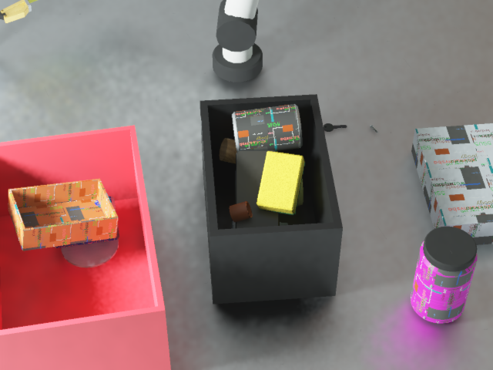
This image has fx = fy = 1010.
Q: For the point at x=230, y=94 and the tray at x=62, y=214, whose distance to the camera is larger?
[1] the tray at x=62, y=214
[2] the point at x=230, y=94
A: 2
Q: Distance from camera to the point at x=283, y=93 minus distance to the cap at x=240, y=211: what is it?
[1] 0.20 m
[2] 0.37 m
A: 2
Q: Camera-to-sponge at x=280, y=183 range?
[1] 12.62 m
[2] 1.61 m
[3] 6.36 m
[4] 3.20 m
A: 2
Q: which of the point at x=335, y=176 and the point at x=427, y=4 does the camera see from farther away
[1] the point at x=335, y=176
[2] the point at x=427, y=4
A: 2
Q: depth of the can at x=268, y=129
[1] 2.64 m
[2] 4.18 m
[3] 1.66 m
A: 3
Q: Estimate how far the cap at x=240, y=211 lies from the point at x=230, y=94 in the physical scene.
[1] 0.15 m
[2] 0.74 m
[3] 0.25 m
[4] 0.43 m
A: 4
